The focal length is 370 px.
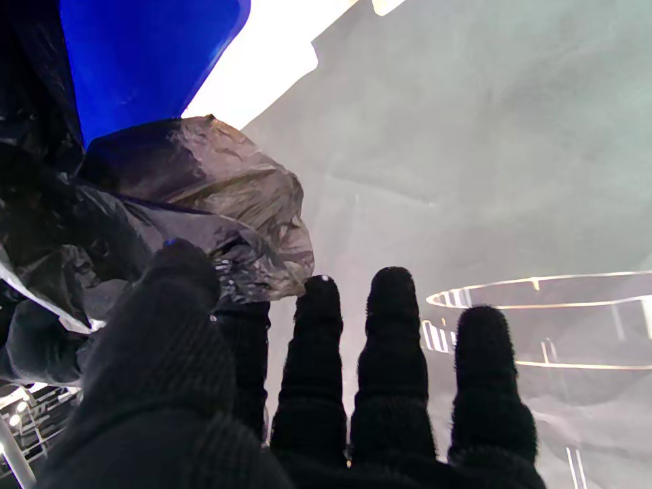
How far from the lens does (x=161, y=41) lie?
297mm

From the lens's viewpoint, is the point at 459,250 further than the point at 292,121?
No

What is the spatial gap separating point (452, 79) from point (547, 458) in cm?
56.5

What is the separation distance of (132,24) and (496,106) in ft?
1.446

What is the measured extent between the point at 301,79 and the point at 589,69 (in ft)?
1.405

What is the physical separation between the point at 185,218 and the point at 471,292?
559 millimetres

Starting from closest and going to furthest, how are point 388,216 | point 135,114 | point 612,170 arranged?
point 135,114, point 612,170, point 388,216

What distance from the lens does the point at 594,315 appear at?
47.7 centimetres

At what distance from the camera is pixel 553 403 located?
0.528 meters

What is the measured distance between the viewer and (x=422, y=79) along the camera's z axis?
56.6 cm

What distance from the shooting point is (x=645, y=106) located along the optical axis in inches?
16.33

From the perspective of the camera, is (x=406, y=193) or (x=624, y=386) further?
(x=406, y=193)

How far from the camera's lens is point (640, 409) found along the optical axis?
45.8 cm

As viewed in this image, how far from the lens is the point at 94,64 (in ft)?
1.127

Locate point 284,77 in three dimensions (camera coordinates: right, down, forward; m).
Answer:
(-0.079, -0.310, 0.701)

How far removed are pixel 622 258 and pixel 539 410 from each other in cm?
24.5

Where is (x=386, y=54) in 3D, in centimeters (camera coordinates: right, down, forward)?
(9.2, -29.0, 58.5)

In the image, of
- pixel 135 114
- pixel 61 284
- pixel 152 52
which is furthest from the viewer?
pixel 135 114

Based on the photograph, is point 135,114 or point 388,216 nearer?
point 135,114

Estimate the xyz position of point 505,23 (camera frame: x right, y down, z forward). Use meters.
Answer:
(0.225, -0.277, 0.488)

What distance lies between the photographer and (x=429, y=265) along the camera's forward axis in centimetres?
64.3

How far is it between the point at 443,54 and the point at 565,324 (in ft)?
1.327

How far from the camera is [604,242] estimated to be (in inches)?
18.09
